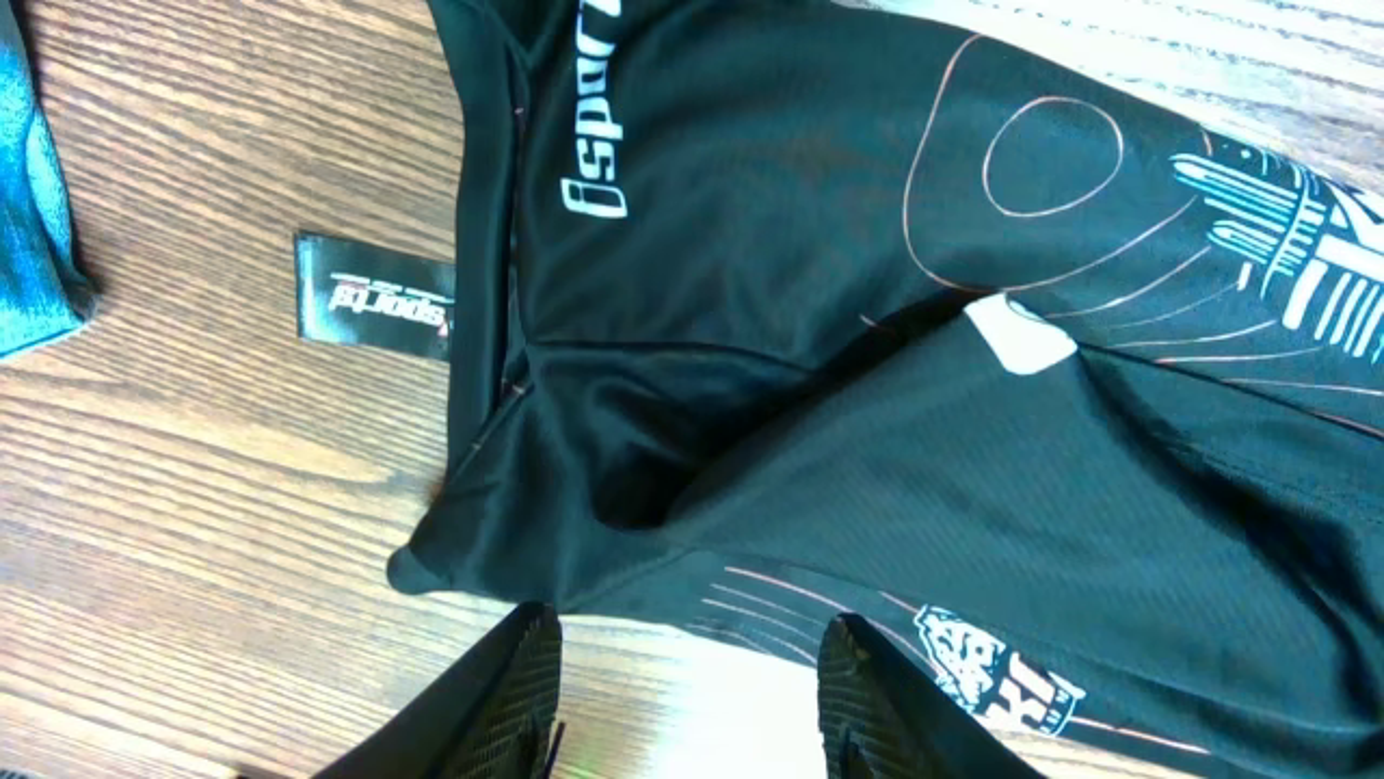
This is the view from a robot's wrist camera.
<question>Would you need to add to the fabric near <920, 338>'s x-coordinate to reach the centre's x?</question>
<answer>No</answer>
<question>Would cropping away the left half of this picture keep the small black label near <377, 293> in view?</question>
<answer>No</answer>
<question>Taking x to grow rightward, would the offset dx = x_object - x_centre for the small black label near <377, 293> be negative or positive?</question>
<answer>Negative</answer>
